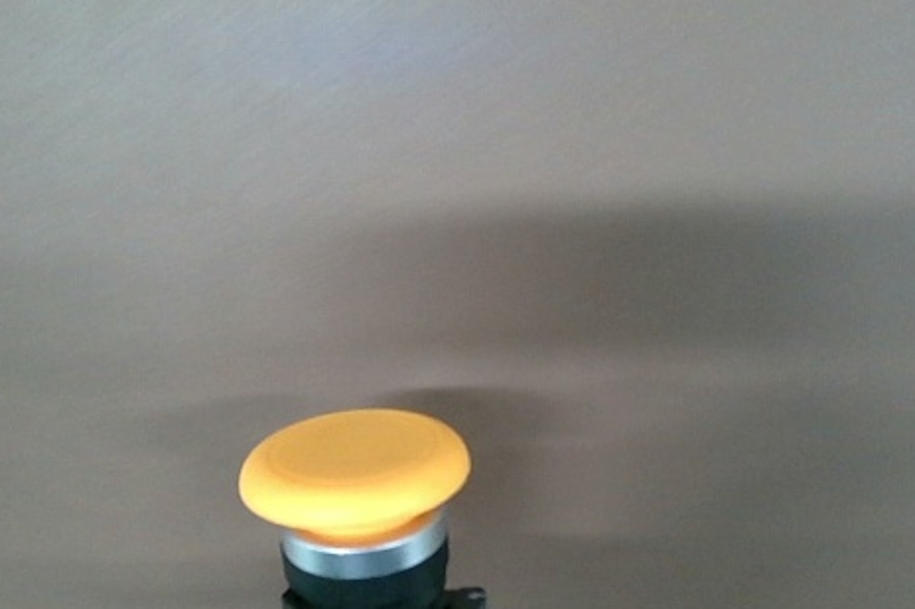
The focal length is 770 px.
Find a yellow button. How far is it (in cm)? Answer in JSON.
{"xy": [350, 477], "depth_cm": 12.2}
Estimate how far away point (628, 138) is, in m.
0.160
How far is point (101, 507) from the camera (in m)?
0.193
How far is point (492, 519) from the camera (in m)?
0.190
